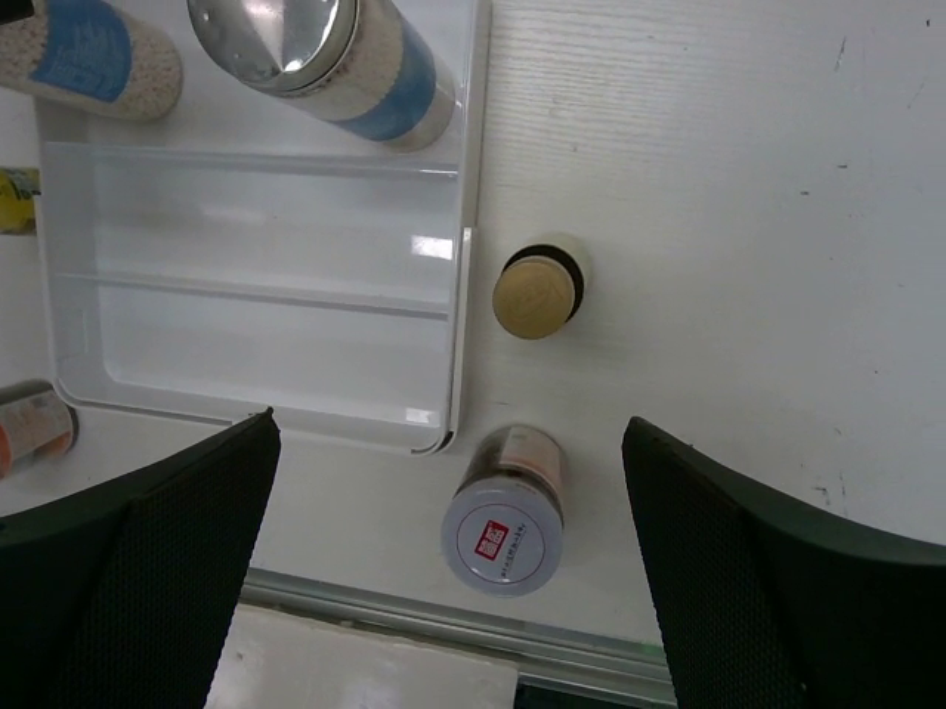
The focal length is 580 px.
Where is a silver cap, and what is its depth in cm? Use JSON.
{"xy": [277, 45], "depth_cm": 19.1}
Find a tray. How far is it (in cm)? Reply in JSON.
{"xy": [247, 259], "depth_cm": 37.3}
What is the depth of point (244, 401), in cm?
39.5
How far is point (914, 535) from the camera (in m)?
0.341
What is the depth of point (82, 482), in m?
0.447
